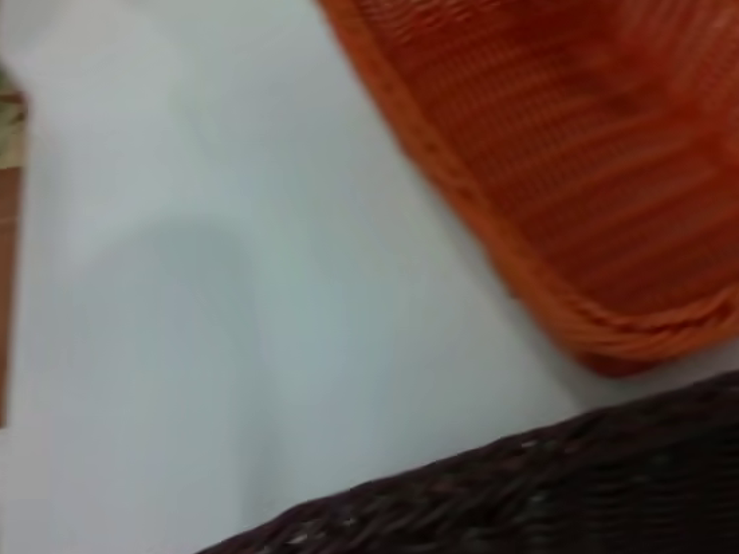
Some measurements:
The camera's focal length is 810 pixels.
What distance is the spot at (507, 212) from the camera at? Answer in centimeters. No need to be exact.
39
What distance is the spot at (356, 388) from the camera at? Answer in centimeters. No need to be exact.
35
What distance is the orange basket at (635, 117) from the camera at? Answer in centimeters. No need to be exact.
42
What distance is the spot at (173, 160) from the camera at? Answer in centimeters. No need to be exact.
43
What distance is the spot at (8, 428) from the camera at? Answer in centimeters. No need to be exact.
35
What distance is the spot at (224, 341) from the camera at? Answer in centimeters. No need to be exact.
37
